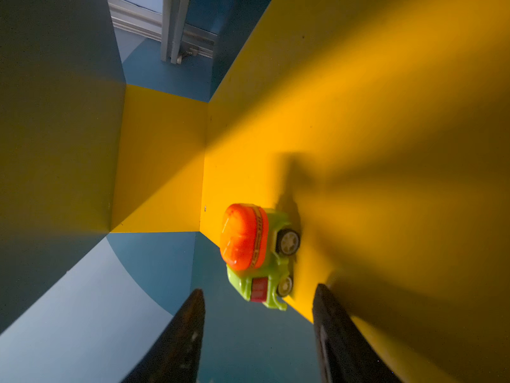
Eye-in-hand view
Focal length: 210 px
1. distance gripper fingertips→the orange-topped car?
0.025 meters.
